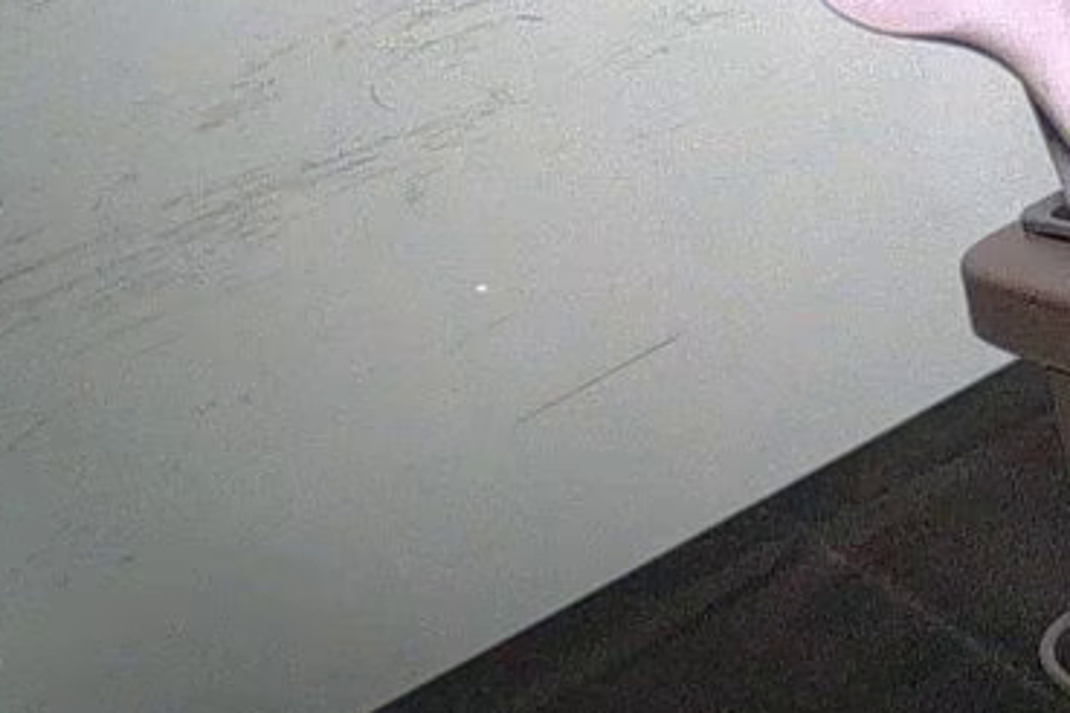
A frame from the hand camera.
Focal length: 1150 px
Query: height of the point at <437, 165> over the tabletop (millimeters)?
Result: 133
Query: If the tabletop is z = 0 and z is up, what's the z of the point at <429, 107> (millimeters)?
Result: 165
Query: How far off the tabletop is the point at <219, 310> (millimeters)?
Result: 103
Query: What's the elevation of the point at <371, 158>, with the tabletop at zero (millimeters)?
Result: 151
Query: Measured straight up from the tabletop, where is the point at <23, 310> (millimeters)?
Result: 144
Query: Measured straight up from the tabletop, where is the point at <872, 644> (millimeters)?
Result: 0
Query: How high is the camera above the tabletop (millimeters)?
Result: 315
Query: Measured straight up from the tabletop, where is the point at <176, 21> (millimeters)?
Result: 254
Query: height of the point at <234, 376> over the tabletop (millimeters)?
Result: 65
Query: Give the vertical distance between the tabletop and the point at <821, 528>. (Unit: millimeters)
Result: 0
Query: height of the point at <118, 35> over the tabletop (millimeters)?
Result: 257
